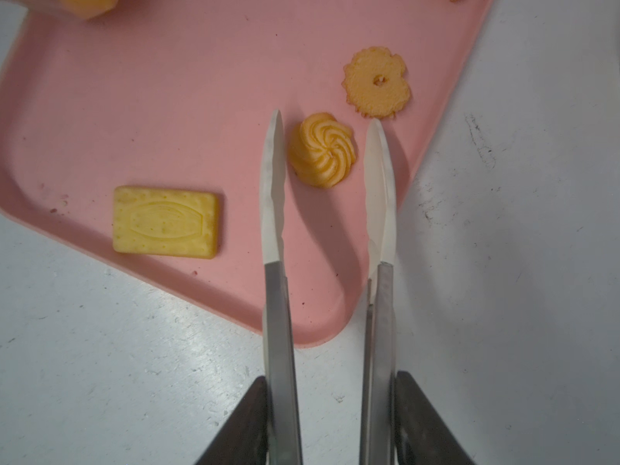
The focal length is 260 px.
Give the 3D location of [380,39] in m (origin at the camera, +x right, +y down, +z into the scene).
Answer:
(0.047, -0.119, 0.176)

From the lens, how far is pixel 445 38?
18.1 centimetres

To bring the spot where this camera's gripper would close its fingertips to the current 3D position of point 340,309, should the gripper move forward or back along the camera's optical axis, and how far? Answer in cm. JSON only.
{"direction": "forward", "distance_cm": 7.4}

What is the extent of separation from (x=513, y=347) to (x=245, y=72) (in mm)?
251

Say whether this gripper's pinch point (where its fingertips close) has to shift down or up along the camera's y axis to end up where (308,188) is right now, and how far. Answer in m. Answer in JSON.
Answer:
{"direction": "up", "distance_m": 0.080}

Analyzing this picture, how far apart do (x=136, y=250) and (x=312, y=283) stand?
0.10 m

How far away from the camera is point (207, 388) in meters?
0.16

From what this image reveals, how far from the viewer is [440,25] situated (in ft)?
0.59

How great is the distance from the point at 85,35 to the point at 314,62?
13.5cm

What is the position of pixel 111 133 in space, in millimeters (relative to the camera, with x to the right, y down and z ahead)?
(-119, -55, 159)

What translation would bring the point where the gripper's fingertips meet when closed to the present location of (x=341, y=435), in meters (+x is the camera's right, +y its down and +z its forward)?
(0.014, 0.070, 0.073)

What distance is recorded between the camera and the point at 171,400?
160 millimetres

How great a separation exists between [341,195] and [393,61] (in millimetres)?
86

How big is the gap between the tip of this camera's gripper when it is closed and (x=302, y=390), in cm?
8.5

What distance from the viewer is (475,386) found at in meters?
0.18

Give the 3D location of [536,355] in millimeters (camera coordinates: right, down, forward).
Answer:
(164, 84, 183)

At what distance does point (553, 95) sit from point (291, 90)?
19.3 cm

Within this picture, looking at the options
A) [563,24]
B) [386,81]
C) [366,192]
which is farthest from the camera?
[563,24]

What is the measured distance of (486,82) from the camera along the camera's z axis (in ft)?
0.61

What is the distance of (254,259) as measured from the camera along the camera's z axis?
162mm

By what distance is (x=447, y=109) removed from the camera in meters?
0.18

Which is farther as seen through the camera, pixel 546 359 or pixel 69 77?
pixel 546 359

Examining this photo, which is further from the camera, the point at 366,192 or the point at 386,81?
the point at 386,81

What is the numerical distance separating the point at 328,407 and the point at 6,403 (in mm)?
192

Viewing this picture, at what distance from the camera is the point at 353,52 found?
0.17 m

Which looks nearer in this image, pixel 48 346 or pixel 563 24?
pixel 48 346

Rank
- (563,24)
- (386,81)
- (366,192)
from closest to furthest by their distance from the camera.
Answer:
(366,192), (386,81), (563,24)
